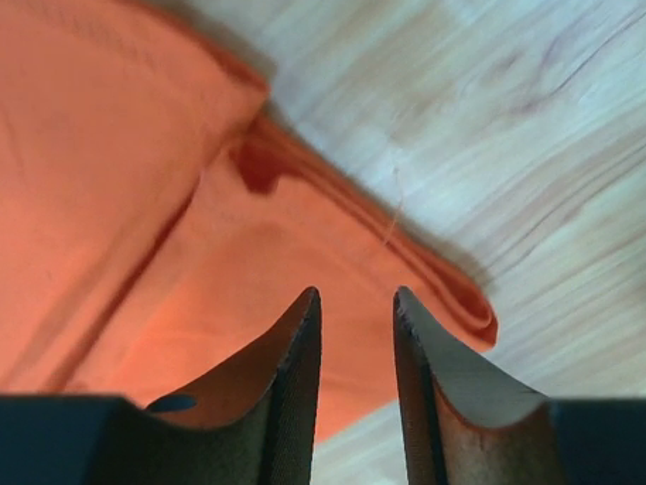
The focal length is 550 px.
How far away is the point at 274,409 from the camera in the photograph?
7.3cm

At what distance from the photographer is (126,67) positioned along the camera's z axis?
0.158 metres

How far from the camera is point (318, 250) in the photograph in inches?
7.38

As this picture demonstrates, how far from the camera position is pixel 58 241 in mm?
201

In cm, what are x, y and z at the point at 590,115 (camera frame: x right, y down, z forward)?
(7.8, -3.7, 15.3)

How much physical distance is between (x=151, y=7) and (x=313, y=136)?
0.056m

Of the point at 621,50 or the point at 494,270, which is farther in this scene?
the point at 494,270

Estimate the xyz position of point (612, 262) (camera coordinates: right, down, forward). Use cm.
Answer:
(10.1, 0.7, 18.4)

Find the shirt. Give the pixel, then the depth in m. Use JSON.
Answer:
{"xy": [85, 170], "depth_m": 0.182}

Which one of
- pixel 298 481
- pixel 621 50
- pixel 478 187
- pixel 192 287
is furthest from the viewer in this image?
pixel 192 287

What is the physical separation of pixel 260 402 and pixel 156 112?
0.117m

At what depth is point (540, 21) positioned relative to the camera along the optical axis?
5.49 inches

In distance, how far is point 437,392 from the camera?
0.261 feet

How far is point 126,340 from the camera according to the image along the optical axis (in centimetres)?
22.6

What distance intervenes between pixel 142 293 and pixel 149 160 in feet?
0.192

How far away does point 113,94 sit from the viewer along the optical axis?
0.539 ft

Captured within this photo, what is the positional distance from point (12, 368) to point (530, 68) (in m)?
0.239

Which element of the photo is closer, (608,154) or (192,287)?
(608,154)
